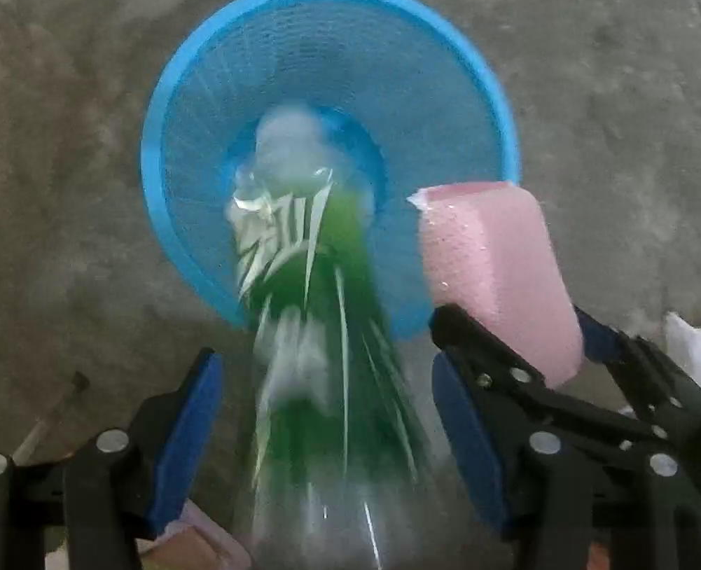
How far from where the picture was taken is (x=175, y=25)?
1.312 ft

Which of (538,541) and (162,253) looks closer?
(538,541)

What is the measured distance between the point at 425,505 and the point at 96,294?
0.50 metres

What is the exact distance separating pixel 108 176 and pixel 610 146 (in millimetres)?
697

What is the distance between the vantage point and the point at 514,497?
7.0 cm

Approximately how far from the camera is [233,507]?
18.69 inches

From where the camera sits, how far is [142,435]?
0.08 m

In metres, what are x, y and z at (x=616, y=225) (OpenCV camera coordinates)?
(0.417, -0.085, 0.578)

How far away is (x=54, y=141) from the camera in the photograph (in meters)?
0.38

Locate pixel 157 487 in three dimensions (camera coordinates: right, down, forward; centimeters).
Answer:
(-3.6, 4.0, 7.0)

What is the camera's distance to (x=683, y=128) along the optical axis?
0.61m

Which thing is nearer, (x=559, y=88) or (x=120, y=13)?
(x=120, y=13)

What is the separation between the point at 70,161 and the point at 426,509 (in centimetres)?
63.3

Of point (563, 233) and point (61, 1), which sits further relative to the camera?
point (563, 233)

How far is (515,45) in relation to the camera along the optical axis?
1.656ft

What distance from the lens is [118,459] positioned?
0.07 m

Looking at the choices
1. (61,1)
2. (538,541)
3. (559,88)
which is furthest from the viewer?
(559,88)

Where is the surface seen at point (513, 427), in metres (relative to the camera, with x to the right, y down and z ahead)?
(0.035, 0.031, 0.086)

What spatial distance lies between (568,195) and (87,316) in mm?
634

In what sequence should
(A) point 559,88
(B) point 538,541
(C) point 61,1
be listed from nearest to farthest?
(B) point 538,541, (C) point 61,1, (A) point 559,88

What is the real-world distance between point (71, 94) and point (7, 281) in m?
0.23

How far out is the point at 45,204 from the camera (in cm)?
38.8

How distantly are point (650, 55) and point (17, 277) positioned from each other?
1053 millimetres
